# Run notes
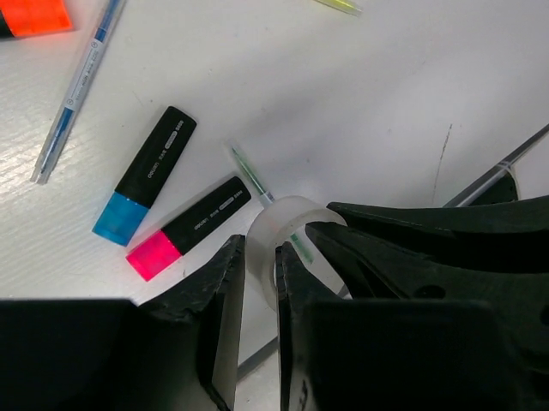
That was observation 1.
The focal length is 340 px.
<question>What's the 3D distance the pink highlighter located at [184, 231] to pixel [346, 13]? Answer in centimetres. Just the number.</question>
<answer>23.8</answer>
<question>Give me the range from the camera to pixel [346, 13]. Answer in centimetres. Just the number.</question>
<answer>29.9</answer>
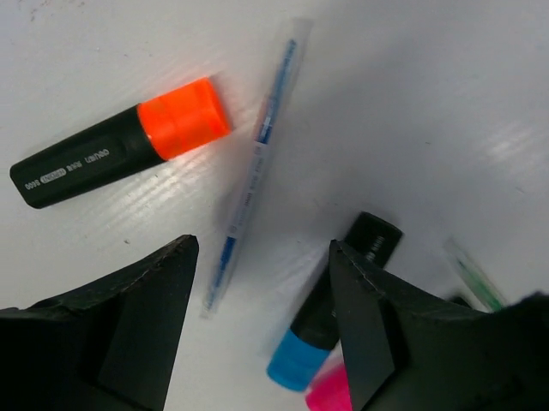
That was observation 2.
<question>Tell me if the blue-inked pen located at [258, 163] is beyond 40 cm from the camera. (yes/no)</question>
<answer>No.</answer>
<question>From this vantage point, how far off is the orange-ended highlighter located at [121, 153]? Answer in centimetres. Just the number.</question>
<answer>14.7</answer>
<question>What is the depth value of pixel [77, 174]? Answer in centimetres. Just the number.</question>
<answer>15.2</answer>
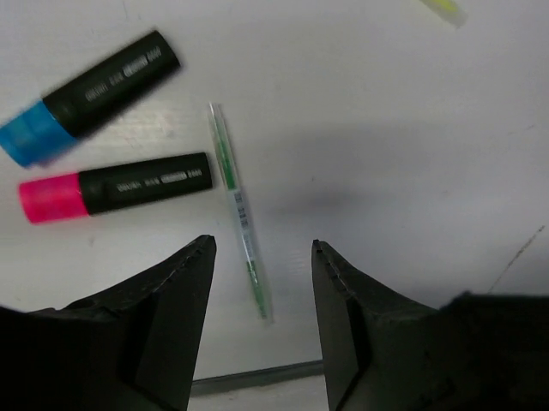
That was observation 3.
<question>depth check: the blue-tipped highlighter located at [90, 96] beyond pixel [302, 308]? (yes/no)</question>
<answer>No.</answer>
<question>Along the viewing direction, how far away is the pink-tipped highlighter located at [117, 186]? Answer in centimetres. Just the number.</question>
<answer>19.0</answer>
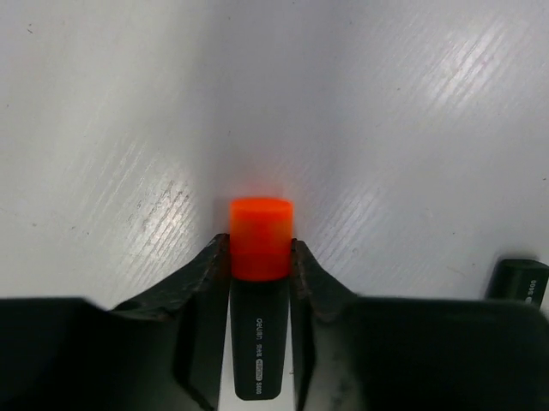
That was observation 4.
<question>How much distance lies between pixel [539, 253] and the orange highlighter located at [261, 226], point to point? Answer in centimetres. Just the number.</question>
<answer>14.6</answer>
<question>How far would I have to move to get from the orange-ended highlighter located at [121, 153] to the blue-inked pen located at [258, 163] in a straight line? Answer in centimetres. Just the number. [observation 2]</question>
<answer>6.1</answer>
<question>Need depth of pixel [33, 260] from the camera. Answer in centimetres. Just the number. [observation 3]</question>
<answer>20.4</answer>
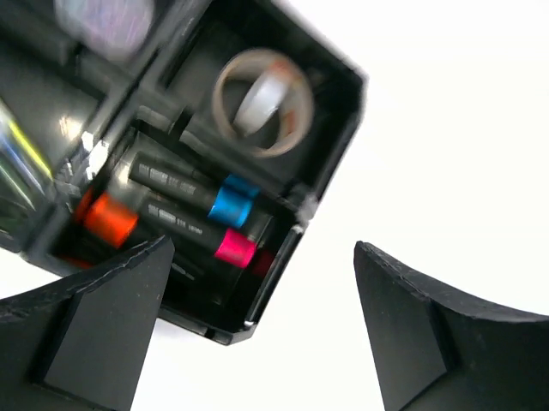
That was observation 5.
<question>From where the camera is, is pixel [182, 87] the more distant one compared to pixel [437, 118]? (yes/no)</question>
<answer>No.</answer>
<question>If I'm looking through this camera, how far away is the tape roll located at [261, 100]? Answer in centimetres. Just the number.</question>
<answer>27.6</answer>
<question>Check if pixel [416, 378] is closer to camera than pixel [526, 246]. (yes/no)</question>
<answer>Yes.</answer>
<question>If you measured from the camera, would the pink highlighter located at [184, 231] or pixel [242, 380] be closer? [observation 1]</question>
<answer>pink highlighter located at [184, 231]</answer>
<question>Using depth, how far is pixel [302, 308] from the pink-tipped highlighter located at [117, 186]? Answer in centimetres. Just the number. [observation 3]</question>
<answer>14.7</answer>
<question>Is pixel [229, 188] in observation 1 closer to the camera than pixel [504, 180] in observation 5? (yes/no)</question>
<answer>Yes.</answer>
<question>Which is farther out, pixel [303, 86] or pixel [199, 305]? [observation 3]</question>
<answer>pixel [303, 86]</answer>
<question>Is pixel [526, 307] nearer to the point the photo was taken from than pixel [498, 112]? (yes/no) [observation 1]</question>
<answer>Yes.</answer>
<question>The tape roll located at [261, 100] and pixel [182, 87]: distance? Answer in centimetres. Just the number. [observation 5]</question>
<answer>7.7</answer>
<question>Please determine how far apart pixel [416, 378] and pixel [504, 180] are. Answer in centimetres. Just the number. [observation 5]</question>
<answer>50.0</answer>
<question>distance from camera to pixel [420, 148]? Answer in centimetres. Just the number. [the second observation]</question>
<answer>15.7</answer>
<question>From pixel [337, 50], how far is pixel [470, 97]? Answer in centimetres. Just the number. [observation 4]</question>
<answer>6.1</answer>
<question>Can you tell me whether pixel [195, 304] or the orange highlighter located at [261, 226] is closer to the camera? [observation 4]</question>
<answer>pixel [195, 304]</answer>
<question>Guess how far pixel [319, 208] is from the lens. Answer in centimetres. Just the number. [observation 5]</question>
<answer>35.8</answer>
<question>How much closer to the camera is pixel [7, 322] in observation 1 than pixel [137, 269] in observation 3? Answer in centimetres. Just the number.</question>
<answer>18.3</answer>
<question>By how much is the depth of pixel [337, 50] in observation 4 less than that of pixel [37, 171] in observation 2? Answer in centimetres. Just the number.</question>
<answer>2.4</answer>
